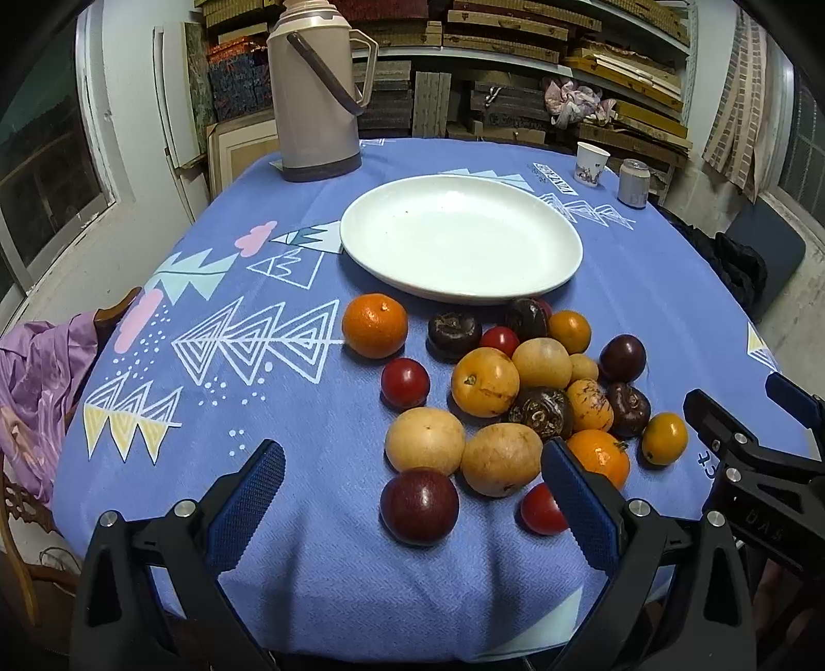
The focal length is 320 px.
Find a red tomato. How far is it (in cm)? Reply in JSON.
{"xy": [405, 381], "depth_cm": 19.5}
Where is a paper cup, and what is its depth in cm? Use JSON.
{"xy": [591, 159], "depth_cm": 47.1}
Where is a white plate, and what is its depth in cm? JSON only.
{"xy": [451, 238], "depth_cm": 33.4}
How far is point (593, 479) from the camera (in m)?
0.077
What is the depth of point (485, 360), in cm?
18.9
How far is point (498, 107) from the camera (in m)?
1.093
